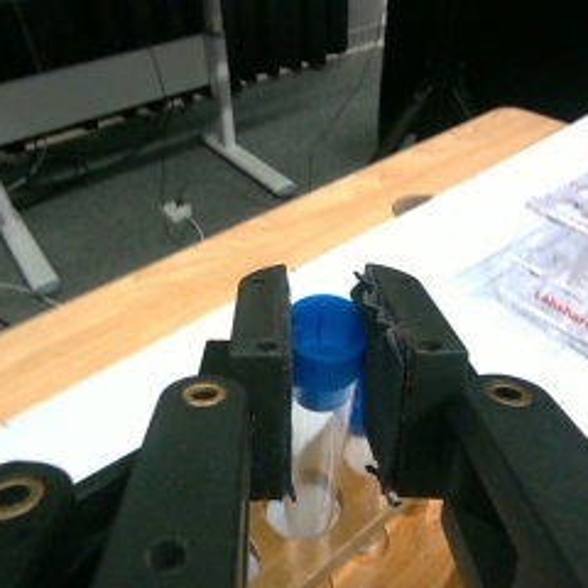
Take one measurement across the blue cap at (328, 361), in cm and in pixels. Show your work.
Physical size ≈ 2.1 cm
Endpoints: (328, 295), (328, 410)
Size in the image = 410 - 295 = 115 px
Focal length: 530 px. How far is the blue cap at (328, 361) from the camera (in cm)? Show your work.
Distance from the camera = focal length * physical size / size in the image = 530 * 2.1 / 115 = 9.7 cm
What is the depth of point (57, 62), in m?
1.71
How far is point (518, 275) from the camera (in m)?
0.35
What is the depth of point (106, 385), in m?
0.30
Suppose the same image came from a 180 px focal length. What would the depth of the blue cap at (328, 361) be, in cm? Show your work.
Distance from the camera = focal length * physical size / size in the image = 180 * 2.1 / 115 = 3.3 cm
